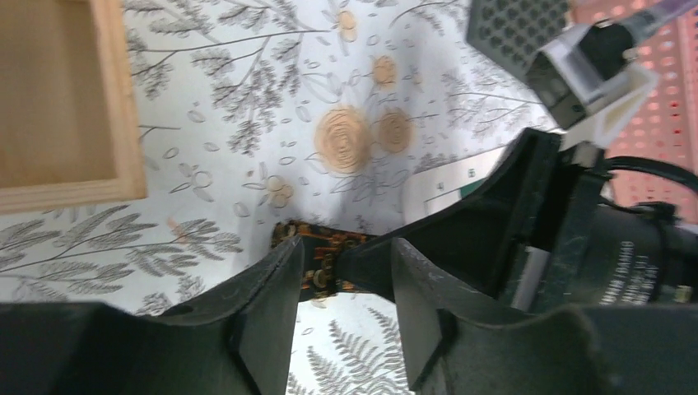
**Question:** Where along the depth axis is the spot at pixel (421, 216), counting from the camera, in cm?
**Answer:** 25 cm

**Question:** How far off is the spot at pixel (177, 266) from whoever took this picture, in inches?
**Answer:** 6 in

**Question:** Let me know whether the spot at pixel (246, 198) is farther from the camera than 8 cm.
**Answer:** Yep

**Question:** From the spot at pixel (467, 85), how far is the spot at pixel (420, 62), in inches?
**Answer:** 2 in

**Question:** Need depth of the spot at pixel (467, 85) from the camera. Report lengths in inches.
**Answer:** 11 in

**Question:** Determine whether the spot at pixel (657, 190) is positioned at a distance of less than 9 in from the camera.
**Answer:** Nope

